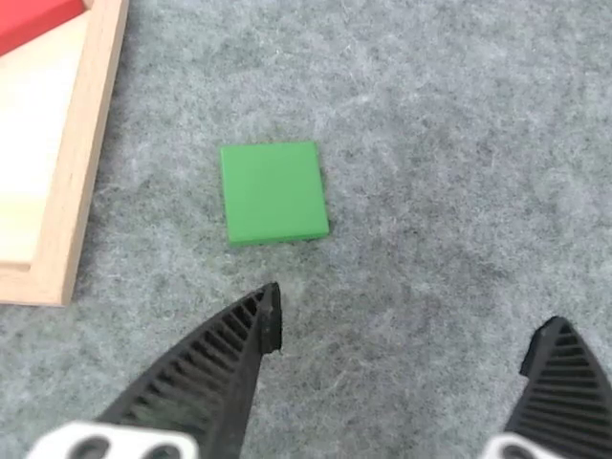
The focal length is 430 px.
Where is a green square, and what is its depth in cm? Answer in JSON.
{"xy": [273, 191], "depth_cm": 15.6}
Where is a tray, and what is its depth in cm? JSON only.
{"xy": [80, 163], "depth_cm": 14.6}
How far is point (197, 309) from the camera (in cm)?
15.0
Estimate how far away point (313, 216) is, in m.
0.156
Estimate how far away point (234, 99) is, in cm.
17.3
